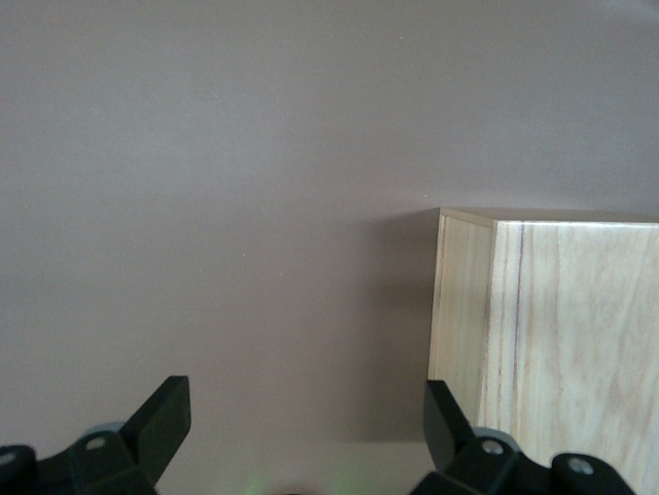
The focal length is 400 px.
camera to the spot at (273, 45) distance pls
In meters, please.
0.584 m
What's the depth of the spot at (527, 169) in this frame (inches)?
24.5 in
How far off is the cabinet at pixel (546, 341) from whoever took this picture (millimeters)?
447 mm
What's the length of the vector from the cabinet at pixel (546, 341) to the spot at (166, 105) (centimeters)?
60.3 cm
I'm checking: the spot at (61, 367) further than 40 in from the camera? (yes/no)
No
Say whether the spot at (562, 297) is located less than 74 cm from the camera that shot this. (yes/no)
Yes
